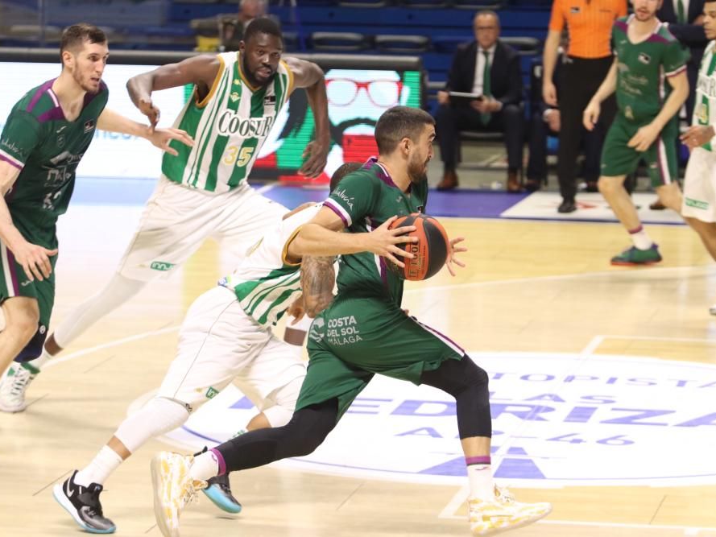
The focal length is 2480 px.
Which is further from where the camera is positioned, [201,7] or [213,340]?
[201,7]

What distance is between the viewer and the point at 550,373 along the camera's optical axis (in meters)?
12.9

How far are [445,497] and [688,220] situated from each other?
267 inches

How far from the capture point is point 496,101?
24.3 meters

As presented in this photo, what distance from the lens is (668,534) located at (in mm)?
8703

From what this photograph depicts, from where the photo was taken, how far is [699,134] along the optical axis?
14652 millimetres

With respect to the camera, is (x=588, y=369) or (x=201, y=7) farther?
(x=201, y=7)

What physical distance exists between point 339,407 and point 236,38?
49.4 ft

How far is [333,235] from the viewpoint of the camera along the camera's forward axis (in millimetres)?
7961

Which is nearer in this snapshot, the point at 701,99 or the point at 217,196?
the point at 217,196

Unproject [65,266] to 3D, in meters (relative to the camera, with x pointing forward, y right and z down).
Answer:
(18.14, -2.13, -0.02)

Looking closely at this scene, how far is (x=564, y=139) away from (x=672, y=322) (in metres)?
6.98

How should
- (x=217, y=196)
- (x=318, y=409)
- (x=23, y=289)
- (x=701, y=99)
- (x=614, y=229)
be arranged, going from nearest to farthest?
(x=318, y=409)
(x=23, y=289)
(x=217, y=196)
(x=701, y=99)
(x=614, y=229)

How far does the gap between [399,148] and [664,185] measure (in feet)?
31.7

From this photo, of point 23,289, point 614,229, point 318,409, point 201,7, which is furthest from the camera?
point 201,7

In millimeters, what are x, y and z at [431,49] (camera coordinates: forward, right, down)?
(30215, 892, -2665)

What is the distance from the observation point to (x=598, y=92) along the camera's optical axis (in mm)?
17980

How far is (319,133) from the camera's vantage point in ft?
43.2

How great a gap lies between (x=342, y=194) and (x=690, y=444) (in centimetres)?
313

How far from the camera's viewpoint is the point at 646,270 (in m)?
18.0

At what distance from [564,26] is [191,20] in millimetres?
3865

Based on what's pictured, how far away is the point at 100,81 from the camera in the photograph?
1047cm

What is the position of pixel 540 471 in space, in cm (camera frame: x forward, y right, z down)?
(1005, 74, 82)
